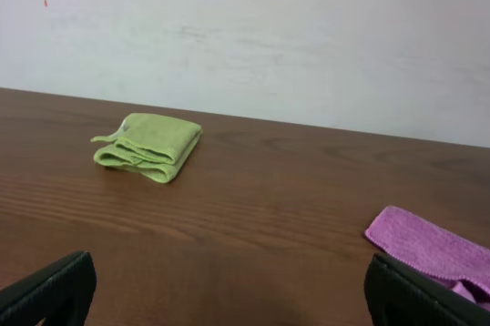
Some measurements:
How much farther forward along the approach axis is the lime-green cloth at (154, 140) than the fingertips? 32.3 centimetres ahead.
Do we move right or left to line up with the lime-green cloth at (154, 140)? The lime-green cloth at (154, 140)? left.
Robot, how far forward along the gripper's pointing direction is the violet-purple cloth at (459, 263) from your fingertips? Looks like 17.6 centimetres.
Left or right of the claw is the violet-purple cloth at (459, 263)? The answer is right.
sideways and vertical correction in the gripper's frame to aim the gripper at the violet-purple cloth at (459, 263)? Go 26.1 centimetres right and 17.5 centimetres down.
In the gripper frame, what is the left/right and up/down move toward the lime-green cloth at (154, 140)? Move 10.6 centimetres left and 8.5 centimetres down.
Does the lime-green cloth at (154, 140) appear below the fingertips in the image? No.
